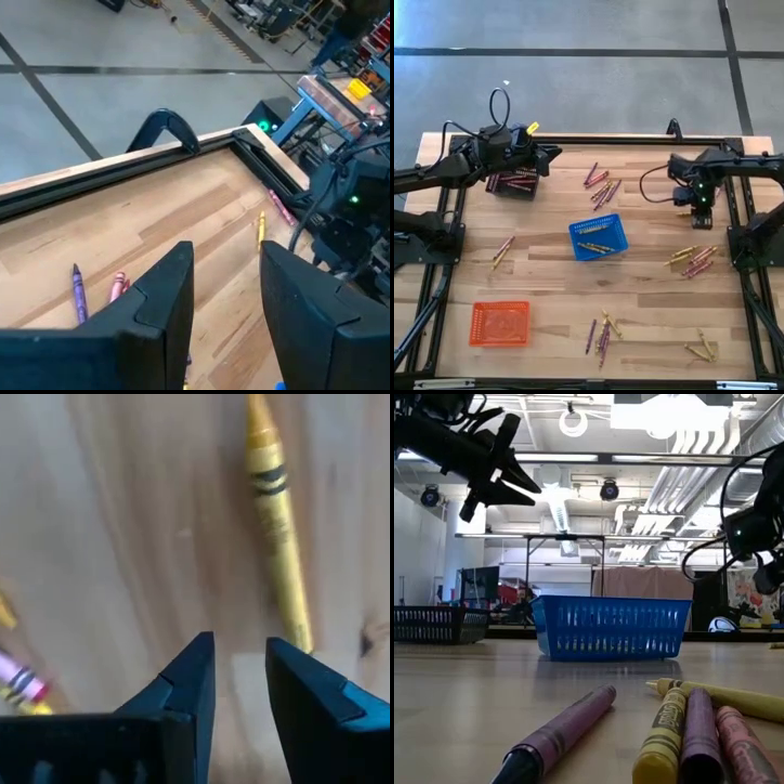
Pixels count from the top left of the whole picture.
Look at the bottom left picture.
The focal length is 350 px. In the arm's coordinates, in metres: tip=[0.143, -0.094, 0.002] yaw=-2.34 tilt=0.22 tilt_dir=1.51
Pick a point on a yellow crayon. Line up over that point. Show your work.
Yellow crayon: pixel (276, 533)
Going straight down, the gripper lands at: (252, 624)
Offset right in the image: about 0.005 m
Offset up in the image: about 0.034 m
Image right, in the arm's axes = (cos(yaw), sin(yaw)) = (cos(-2.34), sin(-2.34)) = (-0.696, -0.718)
Image up, in the arm's axes = (-sin(yaw), cos(yaw)) = (0.718, -0.696)
Move = offset right * image right + offset up * image up = 0.005 * (-0.696, -0.718) + 0.034 * (0.718, -0.696) = (0.021, -0.027) m
Goal = tip + move = (0.143, -0.094) + (0.021, -0.027) = (0.164, -0.121) m
Length of the move = sqrt(0.021^2 + (-0.027)^2) = 0.034 m
Lined up before moving (within 0.02 m)? 0.034 >= 0.02, so no
